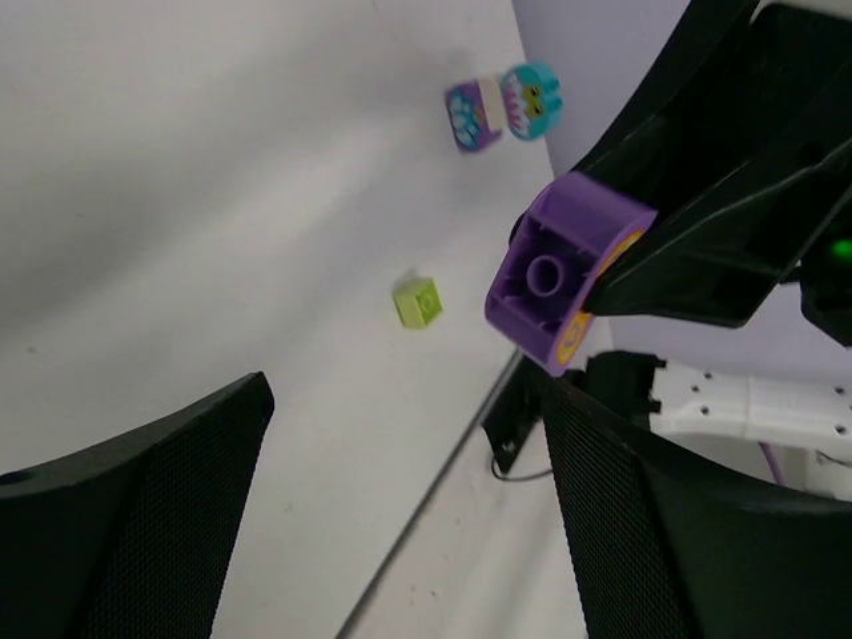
If the green lego at (420, 301) is towed to the right on screen, is it being pulled toward the purple lego at (559, 273)?
A: yes
B: no
-> A
If a depth image from this camera shows near things brighter, would the purple lego at (559, 273) appear darker than the green lego at (420, 301)?
A: no
B: yes
-> A
A shout from the camera bounces off each object. Which of the green lego at (420, 301) or the purple lego at (559, 273) sends its echo back quicker?
A: the purple lego
B: the green lego
-> A
From the camera's view, which side of the gripper, left or right, is the same side the purple lego at (559, 273) is on?
A: left
B: right
-> B
